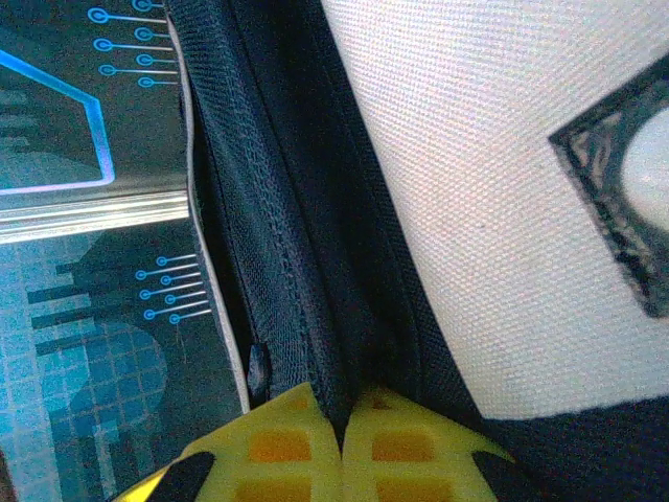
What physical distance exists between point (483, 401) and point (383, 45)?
68 mm

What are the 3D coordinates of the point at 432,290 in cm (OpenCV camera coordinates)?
(1.9, 0.7, 7.9)

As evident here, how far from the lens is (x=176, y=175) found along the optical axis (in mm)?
721

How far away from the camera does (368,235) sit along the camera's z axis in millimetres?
90

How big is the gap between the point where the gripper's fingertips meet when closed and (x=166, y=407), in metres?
0.702

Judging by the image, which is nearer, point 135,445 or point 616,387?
point 616,387

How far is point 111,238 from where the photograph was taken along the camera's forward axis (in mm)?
729

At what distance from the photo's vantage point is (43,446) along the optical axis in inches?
24.13

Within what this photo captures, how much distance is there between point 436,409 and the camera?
8.2 cm

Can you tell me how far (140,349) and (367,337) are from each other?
2.362 ft

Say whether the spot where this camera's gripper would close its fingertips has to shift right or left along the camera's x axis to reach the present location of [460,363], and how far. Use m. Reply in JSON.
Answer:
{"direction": "right", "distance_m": 0.022}

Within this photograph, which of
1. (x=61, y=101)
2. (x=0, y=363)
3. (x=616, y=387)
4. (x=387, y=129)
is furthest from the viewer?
(x=0, y=363)

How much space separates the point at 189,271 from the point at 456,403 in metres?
0.752

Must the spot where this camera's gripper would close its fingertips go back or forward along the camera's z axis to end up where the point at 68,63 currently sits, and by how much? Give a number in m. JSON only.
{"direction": "forward", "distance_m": 0.337}

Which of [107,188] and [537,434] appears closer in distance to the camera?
[537,434]

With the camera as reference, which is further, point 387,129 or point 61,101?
point 61,101

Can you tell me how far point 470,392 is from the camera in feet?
0.250

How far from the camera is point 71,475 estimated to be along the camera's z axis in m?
0.617

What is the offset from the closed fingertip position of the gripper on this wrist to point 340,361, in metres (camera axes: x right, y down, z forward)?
(-0.001, -0.015, -0.017)

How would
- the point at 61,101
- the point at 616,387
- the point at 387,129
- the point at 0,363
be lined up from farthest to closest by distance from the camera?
the point at 0,363 > the point at 61,101 > the point at 387,129 > the point at 616,387

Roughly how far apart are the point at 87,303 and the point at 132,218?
0.169m

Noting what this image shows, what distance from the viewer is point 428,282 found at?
0.080 metres

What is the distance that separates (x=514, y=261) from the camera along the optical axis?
66 mm

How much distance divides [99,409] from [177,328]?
170mm

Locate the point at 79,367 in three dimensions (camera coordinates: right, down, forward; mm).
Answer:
(-416, 182, 658)

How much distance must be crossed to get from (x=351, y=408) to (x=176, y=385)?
0.718m

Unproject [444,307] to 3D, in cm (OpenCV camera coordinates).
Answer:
(2.1, 1.0, 7.8)
